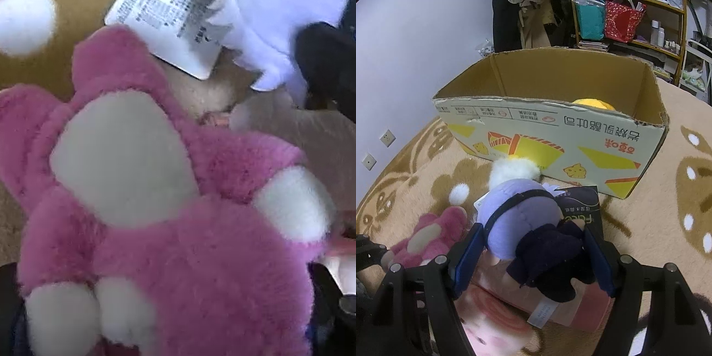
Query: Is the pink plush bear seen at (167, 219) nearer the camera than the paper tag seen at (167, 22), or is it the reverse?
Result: pink plush bear
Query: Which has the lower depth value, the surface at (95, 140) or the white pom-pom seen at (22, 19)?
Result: surface at (95, 140)
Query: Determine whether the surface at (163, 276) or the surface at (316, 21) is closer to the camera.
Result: surface at (163, 276)
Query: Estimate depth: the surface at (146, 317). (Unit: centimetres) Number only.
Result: 8
